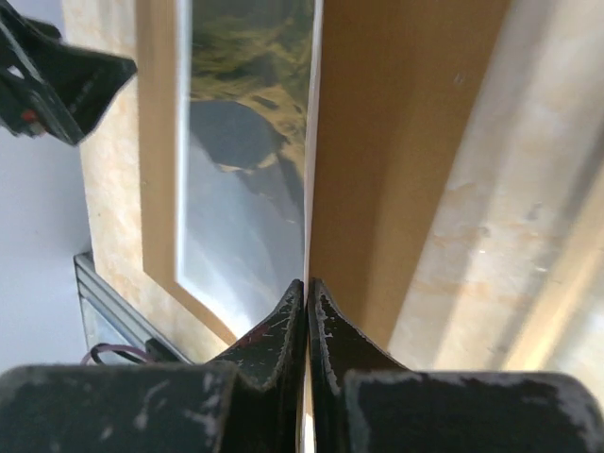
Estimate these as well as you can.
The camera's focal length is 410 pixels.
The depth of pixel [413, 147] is 21.9 centimeters.
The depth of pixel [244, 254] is 34.3 centimeters.
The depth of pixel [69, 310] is 67.2 centimeters.
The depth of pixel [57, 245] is 61.2 centimeters.
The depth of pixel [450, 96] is 19.8 centimeters.
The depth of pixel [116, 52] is 39.1 centimeters.
